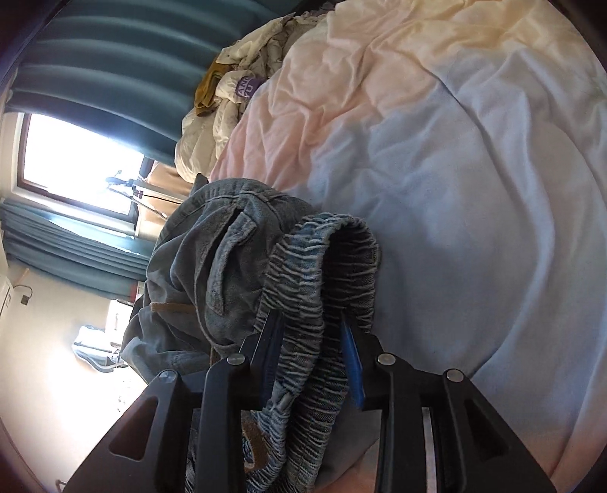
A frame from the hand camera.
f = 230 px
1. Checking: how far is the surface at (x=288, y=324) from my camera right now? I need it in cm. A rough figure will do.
12
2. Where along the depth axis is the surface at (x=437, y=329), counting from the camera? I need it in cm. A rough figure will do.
10
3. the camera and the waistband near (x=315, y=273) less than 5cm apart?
nope
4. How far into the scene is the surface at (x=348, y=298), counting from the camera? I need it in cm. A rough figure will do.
13
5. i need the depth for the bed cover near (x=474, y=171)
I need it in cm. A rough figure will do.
10
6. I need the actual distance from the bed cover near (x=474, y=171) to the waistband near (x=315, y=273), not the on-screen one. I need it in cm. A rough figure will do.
11
